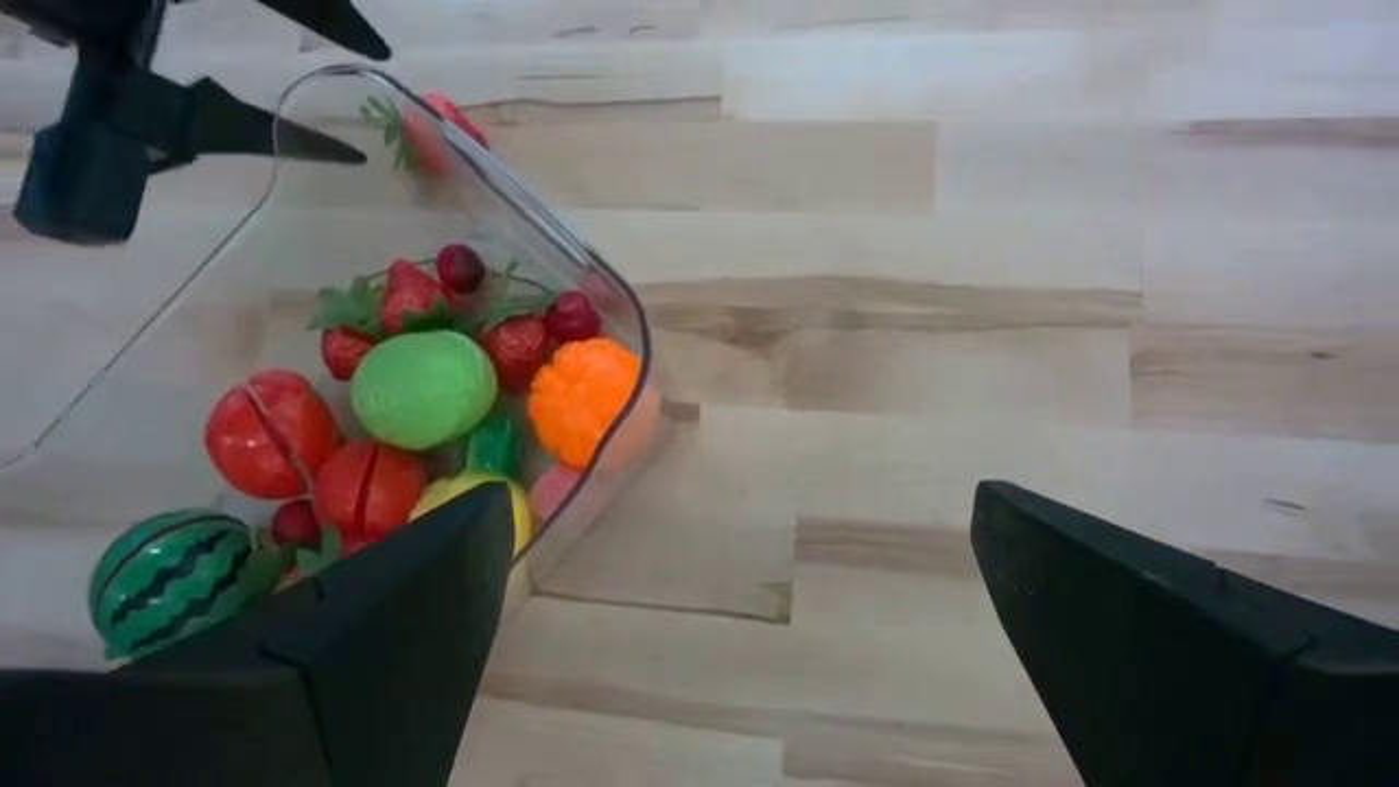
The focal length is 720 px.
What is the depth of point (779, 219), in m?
0.318
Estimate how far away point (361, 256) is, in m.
0.351
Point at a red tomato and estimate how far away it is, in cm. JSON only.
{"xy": [269, 427], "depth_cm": 28.6}
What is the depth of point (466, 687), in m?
0.089
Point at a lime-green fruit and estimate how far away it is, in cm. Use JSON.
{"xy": [425, 374], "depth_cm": 26.7}
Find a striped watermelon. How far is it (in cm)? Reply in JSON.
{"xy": [182, 571], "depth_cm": 27.4}
